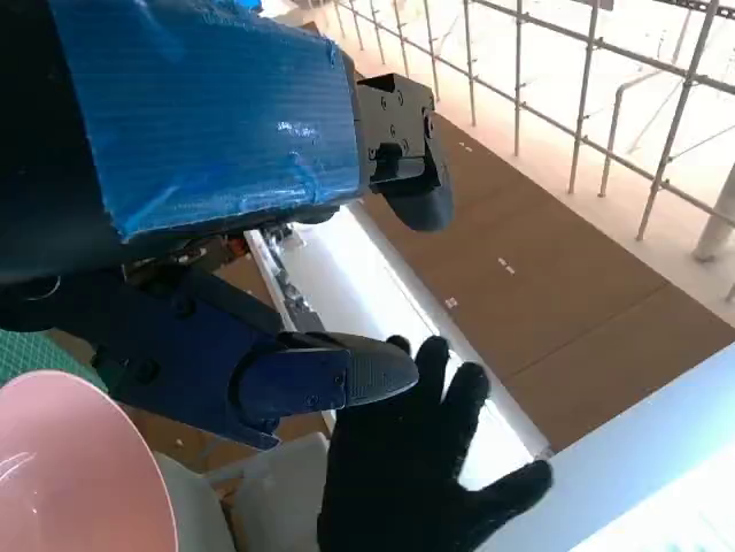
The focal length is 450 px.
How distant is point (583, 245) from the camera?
201.4 cm

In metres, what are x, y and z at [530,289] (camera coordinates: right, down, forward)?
(0.709, 0.045, 1.946)

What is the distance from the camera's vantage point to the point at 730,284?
2044 millimetres

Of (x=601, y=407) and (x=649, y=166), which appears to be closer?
(x=601, y=407)

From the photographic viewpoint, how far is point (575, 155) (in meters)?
2.65

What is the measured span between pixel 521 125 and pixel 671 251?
1.27 meters

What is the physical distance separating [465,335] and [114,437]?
5.589 feet

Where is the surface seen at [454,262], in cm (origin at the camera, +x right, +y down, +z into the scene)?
(42.2, -7.7, 215.8)

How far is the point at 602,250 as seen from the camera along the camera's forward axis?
197.2cm

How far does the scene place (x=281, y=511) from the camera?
1417mm

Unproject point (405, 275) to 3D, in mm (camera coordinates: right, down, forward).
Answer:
(201, -17, 2273)

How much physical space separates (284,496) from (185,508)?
13.00 inches

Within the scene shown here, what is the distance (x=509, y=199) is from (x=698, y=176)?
957 millimetres

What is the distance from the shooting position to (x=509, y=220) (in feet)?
7.30

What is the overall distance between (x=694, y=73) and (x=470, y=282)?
4.453 ft

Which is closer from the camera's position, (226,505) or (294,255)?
(226,505)

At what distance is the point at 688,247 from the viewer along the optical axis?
221.2 centimetres

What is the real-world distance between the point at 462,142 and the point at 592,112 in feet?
2.45

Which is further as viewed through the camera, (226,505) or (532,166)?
(532,166)

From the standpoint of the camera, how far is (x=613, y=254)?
6.375ft

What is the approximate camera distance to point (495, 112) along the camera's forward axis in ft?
10.39
